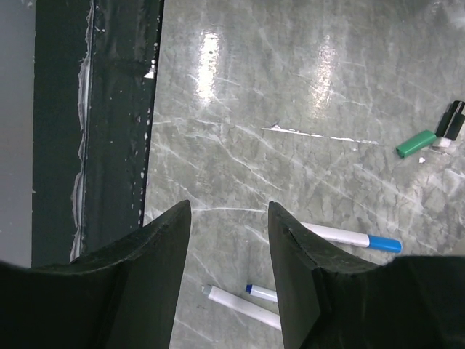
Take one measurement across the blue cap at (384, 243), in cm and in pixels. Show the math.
Actual size ≈ 2.9 cm
Opposite edges: (369, 241), (401, 247)
Size in the image = √((401 - 369)² + (247 - 241)²) = 33 px
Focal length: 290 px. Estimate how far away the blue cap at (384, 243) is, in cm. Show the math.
Depth = focal length × actual size / size in the image = 290 × 2.9 / 33 = 25.5 cm
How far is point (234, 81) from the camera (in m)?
0.264
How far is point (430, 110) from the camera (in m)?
0.253
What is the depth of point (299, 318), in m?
0.073
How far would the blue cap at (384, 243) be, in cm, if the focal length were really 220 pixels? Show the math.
Depth = focal length × actual size / size in the image = 220 × 2.9 / 33 = 19.3 cm
